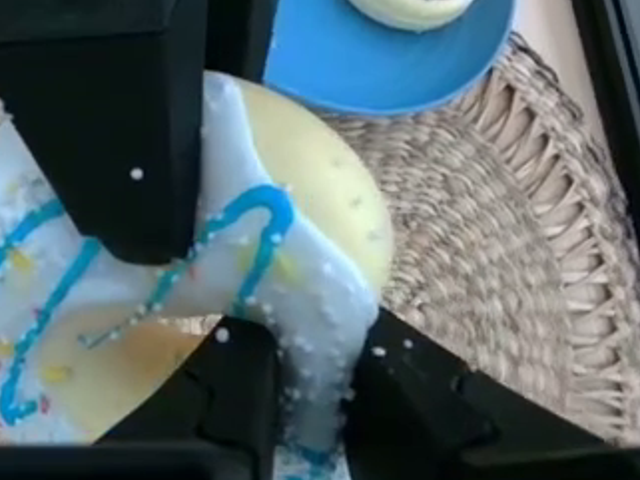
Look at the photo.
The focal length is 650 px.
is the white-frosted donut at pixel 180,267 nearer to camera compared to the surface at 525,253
yes

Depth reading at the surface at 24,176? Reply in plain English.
The surface at 24,176 has a depth from the camera of 8.6 cm.

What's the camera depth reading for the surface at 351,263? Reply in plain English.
The scene depth at the surface at 351,263 is 8.8 cm.

